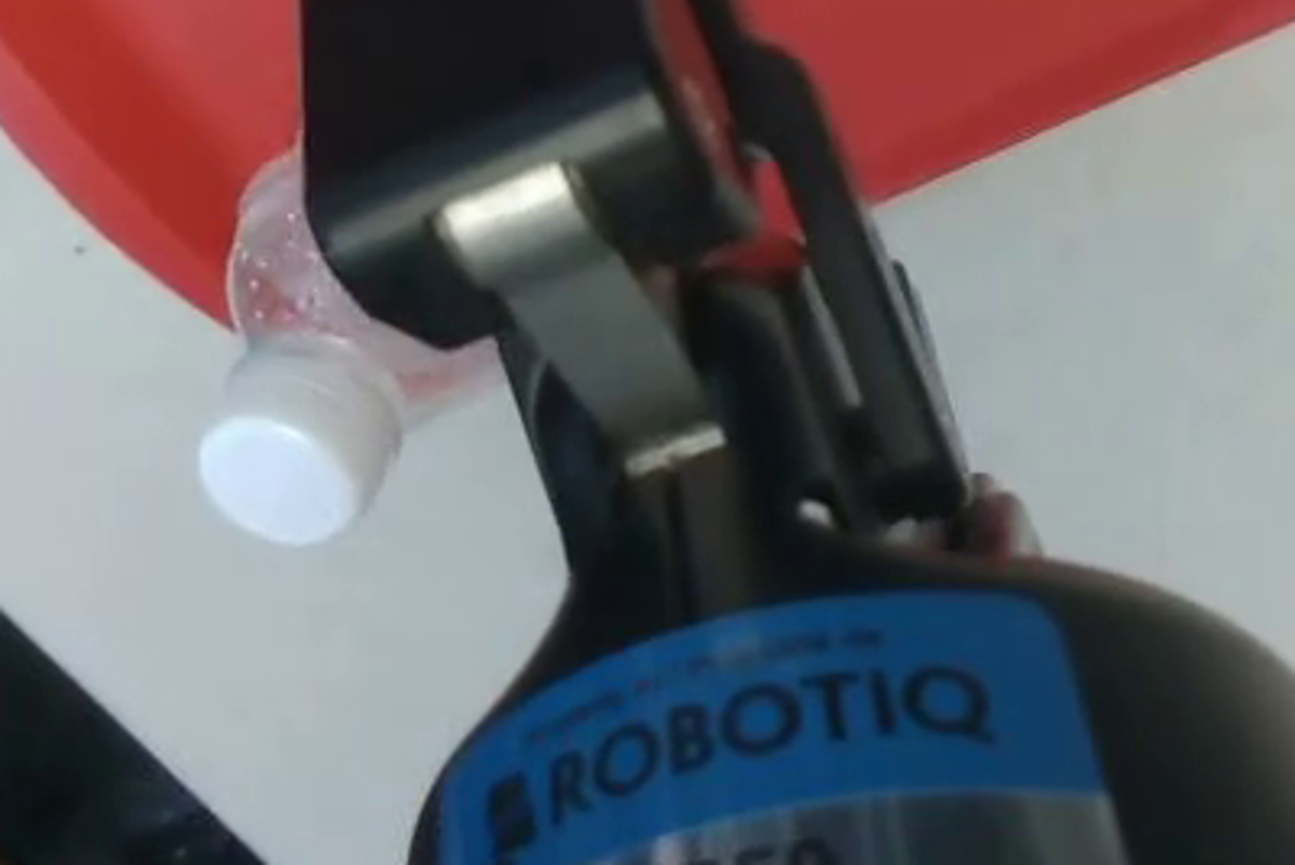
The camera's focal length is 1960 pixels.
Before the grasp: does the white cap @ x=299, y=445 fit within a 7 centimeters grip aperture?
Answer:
yes
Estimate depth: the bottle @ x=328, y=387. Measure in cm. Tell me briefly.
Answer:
In camera coordinates, the bottle @ x=328, y=387 has a depth of 33.8 centimeters.
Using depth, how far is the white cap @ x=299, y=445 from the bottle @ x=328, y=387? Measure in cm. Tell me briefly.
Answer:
From the white cap @ x=299, y=445 to the bottle @ x=328, y=387 it is 1.2 centimeters.
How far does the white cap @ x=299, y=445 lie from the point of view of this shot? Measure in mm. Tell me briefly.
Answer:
The white cap @ x=299, y=445 lies at roughly 333 millimeters from the camera.
